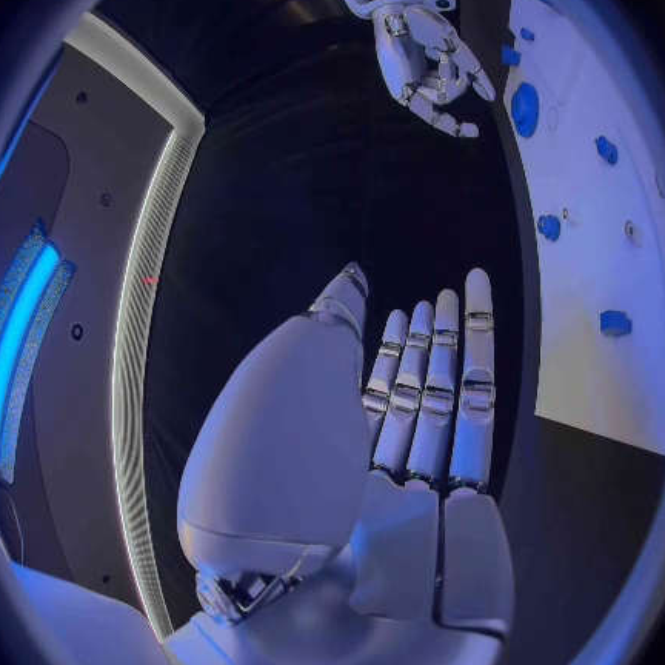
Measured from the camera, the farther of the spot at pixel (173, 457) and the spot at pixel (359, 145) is the spot at pixel (173, 457).
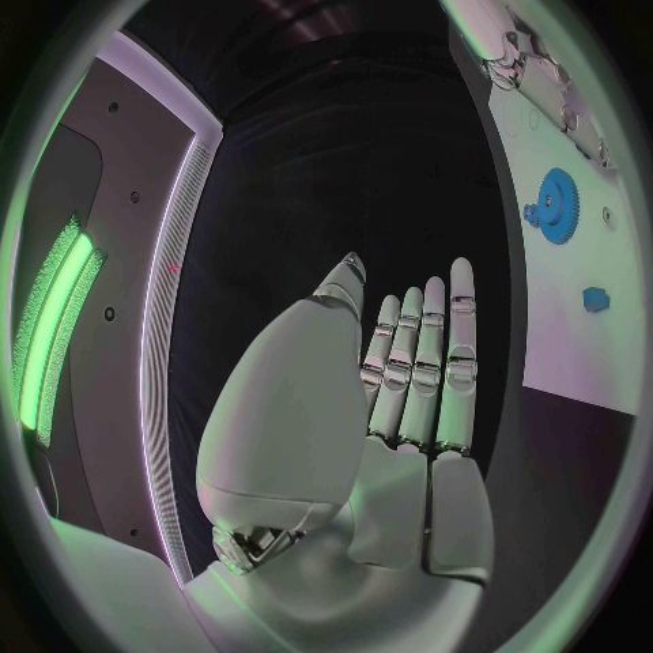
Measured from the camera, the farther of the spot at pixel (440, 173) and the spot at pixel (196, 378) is the spot at pixel (196, 378).
